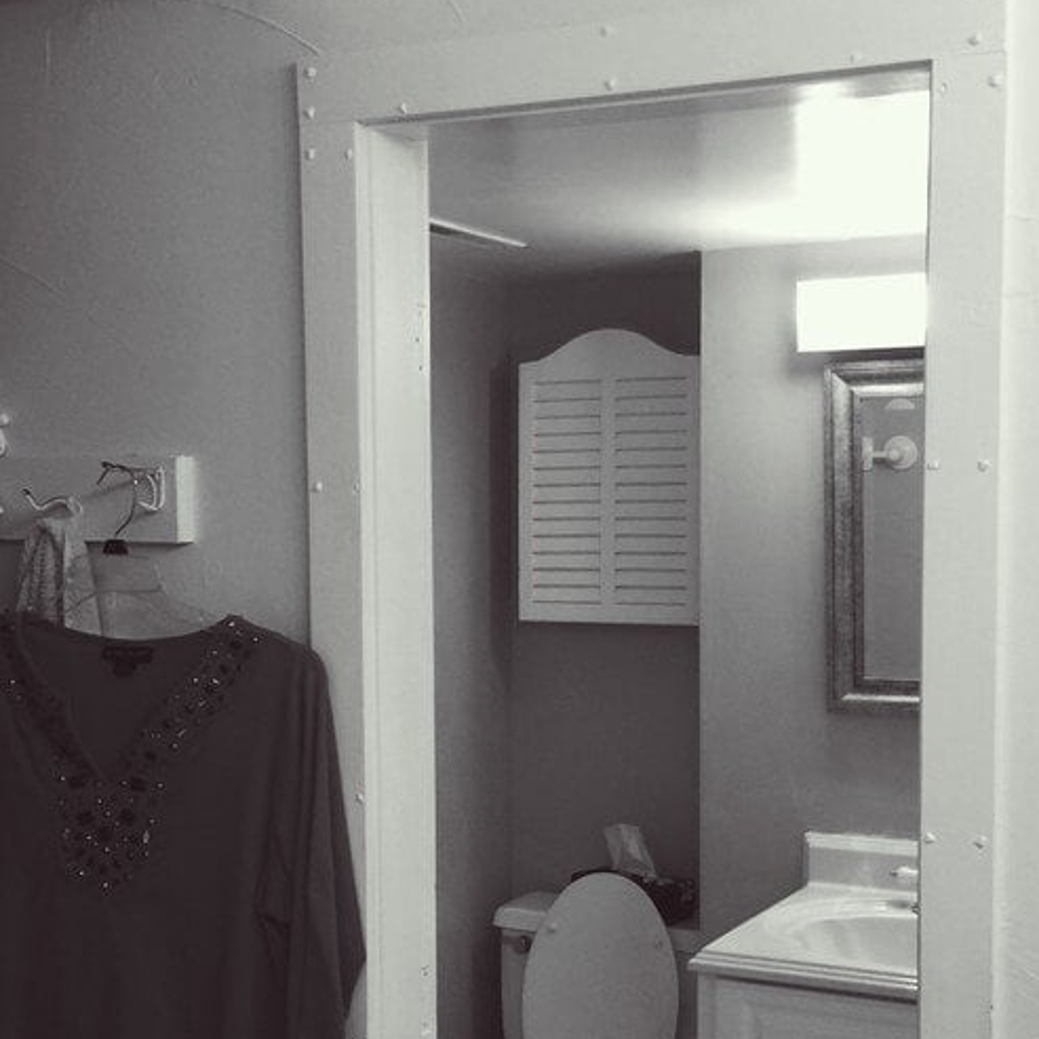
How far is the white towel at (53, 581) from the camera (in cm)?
190.2
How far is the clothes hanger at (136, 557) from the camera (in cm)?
189.1
